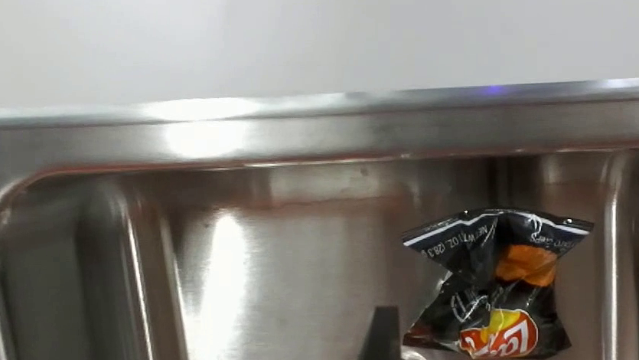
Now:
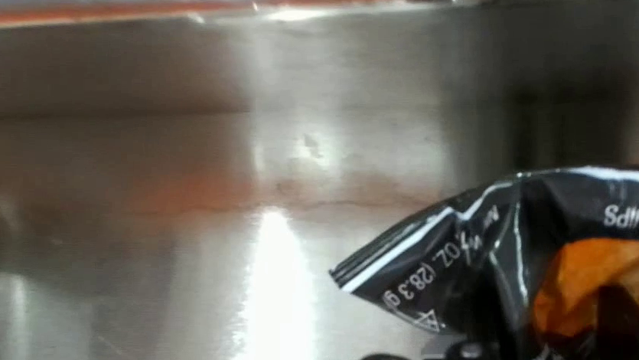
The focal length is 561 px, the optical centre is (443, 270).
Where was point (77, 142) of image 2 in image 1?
[221, 166]
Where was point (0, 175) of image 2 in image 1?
[174, 184]
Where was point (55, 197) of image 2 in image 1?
[207, 196]
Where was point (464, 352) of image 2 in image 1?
on the gripper
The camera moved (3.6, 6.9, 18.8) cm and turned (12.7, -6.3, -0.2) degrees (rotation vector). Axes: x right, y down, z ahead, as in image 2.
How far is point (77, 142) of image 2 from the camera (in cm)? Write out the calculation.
In image 1: (221, 166)
Lens distortion: small
Corrected for the turn = (221, 166) rotated by (-12.7, 6.3, 0.2) degrees = (293, 292)
Disparity in x = 293 - 77 = 216 px
Pixels from centre = 293 - 443 = -150 px
Depth = (focal length * move right - pixels from centre * move ahead) / disparity = (561 * 3.6 - (-150) * 18.8) / 216 = (2019.6 - (-2820)) / 216 = 4839.6 / 216 = 22.4 cm
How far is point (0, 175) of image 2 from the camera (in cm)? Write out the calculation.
In image 1: (174, 184)
Lens distortion: small
Corrected for the turn = (174, 184) rotated by (-12.7, 6.3, 0.2) degrees = (249, 309)
Disparity in x = 249 - 0 = 249 px
Pixels from centre = 249 - 443 = -194 px
Depth = (focal length * move right - pixels from centre * move ahead) / disparity = (561 * 3.6 - (-194) * 18.8) / 249 = (2019.6 - (-3647.2)) / 249 = 5666.8 / 249 = 22.8 cm
